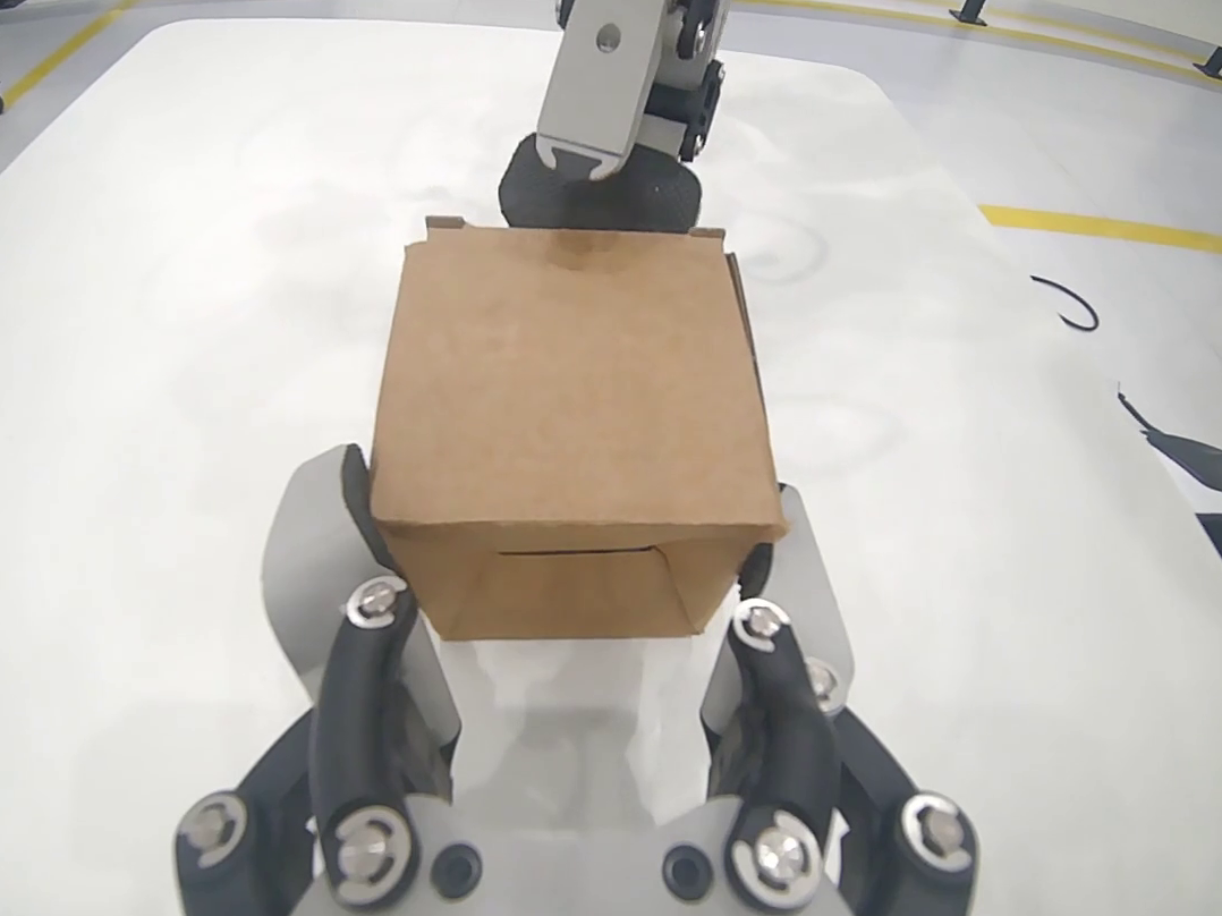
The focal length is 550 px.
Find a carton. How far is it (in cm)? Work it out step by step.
Pixel: (566, 393)
Endpoints: (374, 430), (768, 430)
Size in the image = 768 − 374 = 394 px
Actual size ≈ 7.9 cm
Distance from the camera = focal length × actual size / size in the image = 550 × 7.9 / 394 = 11.0 cm
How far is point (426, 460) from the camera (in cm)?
10.3
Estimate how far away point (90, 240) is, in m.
0.253
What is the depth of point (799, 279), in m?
0.281
